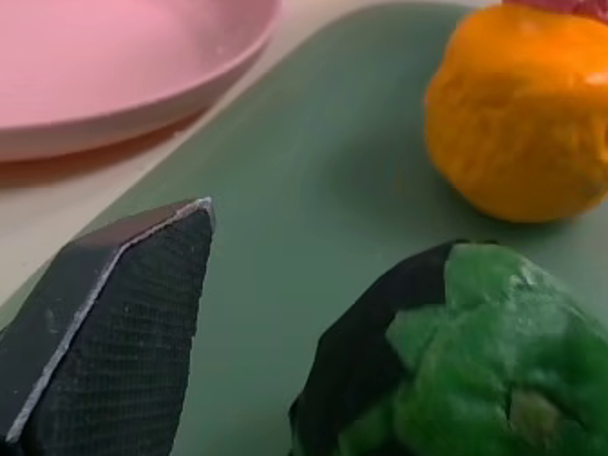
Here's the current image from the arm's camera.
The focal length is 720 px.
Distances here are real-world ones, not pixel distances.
dist point (442,427) to point (339,417)? Reply in plain English. Answer: I'd say 1.8 cm.
dist point (185,248) to point (565,60)? Reply in plain English. Answer: I'd say 13.7 cm.
dist point (518,145) to point (38,28)? Reply in plain English. Answer: I'd say 20.5 cm.
does point (565,60) sit further than 8 cm away from the lens
Return a boolean. Answer: true
Nearer to camera: point (38,28), or point (185,248)? Reply in plain English. Answer: Going with point (185,248).
Which has the lower depth value, point (518,145) or point (212,58)? Reply in plain English. Answer: Closer: point (518,145)
Find the distance between point (442,427) and the camera. Reply in plain English. Answer: Somewhere near 10.3 cm.
